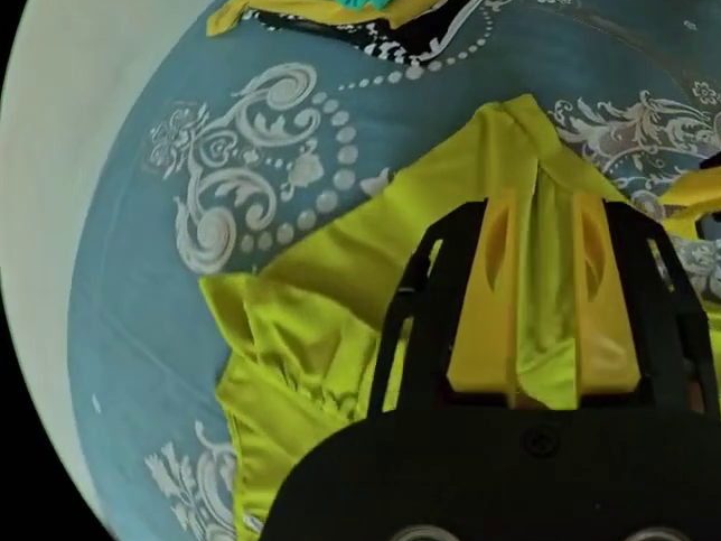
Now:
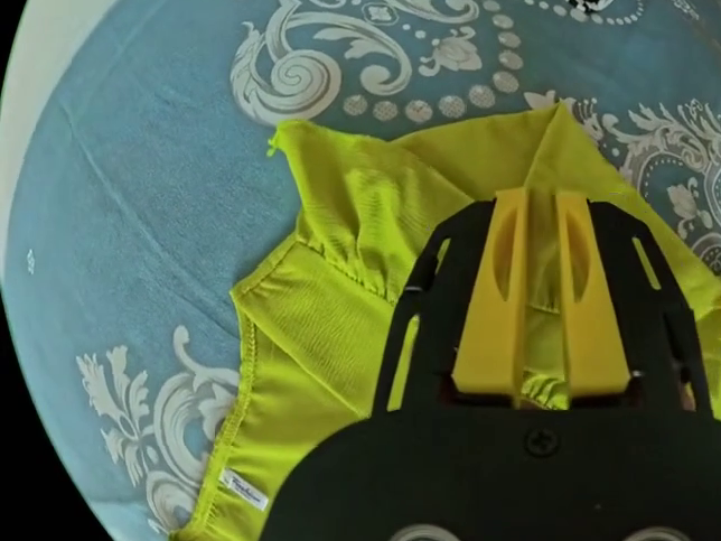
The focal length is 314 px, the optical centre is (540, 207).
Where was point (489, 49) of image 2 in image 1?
[329, 153]
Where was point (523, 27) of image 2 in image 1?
[357, 115]
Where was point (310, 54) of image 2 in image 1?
[215, 211]
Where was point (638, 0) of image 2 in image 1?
[487, 19]
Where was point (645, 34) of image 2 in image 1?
[494, 54]
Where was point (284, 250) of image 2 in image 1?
[232, 360]
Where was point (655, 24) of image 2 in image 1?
[508, 36]
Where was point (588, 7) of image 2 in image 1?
[421, 59]
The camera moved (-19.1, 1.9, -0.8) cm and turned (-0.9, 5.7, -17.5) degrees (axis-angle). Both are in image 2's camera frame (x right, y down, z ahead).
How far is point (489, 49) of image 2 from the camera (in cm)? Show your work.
Same point in image 1: (329, 153)
Lens distortion: too large to triangulate
Depth by eye: about 29.7 cm
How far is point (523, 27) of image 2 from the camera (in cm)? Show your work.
Same point in image 1: (357, 115)
Lens distortion: too large to triangulate
Depth by eye: about 32.3 cm
